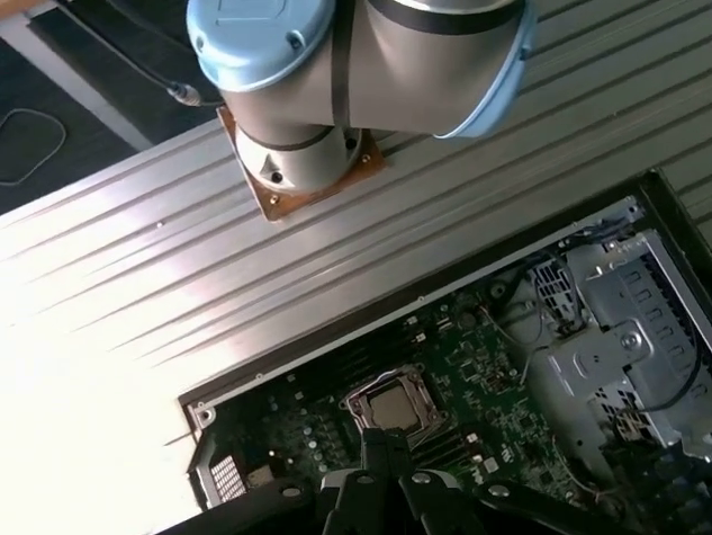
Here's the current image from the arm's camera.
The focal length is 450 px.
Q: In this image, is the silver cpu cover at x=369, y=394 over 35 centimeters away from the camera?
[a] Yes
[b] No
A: a
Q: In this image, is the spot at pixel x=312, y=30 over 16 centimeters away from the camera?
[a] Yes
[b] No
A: a
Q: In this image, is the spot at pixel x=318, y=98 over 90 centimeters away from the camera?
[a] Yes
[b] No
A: b
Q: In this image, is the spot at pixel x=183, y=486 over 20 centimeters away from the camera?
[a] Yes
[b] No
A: a
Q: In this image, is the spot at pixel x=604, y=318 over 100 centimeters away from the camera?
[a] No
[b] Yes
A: a
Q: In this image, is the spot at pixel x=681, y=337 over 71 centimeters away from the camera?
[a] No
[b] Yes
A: a
